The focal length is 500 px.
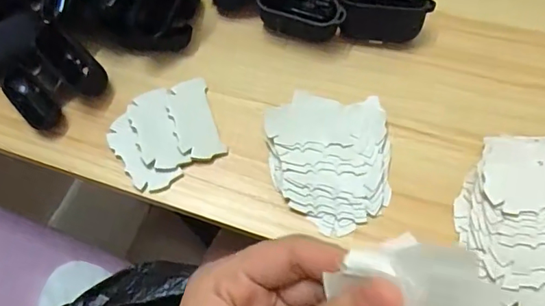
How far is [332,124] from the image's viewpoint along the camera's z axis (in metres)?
0.357

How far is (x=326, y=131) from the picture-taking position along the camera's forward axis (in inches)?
13.97

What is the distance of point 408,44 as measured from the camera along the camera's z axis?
0.410 metres

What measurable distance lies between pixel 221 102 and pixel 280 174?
0.261 ft

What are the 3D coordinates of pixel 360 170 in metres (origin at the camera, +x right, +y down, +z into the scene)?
(0.060, 0.012, 0.348)

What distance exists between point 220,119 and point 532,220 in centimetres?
22.1

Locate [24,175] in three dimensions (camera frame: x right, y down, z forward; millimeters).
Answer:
(-464, 42, 910)

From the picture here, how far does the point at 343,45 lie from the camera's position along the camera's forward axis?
41.1 cm

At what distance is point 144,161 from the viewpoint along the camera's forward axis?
0.355 meters

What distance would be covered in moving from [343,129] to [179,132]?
0.119 m

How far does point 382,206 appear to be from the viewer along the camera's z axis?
350 mm

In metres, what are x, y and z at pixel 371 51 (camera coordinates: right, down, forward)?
(0.080, -0.083, 0.410)

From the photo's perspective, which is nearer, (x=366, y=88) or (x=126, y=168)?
(x=126, y=168)

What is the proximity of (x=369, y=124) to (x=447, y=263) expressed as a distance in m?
0.220

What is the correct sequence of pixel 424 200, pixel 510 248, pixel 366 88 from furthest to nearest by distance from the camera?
pixel 366 88, pixel 424 200, pixel 510 248

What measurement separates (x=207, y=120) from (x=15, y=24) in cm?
17.1

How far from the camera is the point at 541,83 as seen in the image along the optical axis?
1.281 feet

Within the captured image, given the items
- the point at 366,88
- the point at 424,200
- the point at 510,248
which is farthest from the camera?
the point at 366,88

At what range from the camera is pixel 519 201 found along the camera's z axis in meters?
0.320

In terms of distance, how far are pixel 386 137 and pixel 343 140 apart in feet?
0.109

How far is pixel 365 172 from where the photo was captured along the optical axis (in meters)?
0.348
